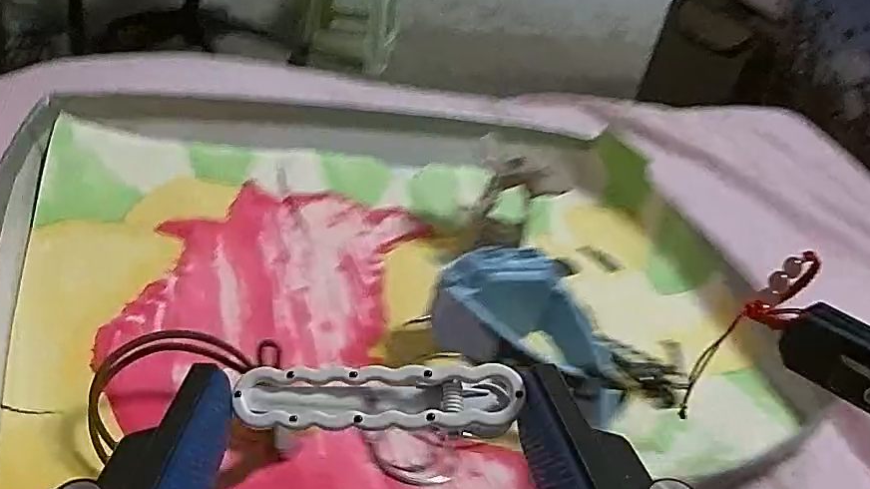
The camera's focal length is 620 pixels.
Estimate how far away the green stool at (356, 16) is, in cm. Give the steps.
True span: about 28.4 cm
Edge pixels: (306, 5), (398, 25)
Apparent span = sqrt((398 - 306)^2 + (25 - 5)^2) = 94 px
Distance = focal length * true span / apparent span = 620 * 28.4 / 94 = 187.3 cm
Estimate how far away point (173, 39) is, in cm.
156.3
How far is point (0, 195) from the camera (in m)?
0.209
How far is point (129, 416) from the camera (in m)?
0.181
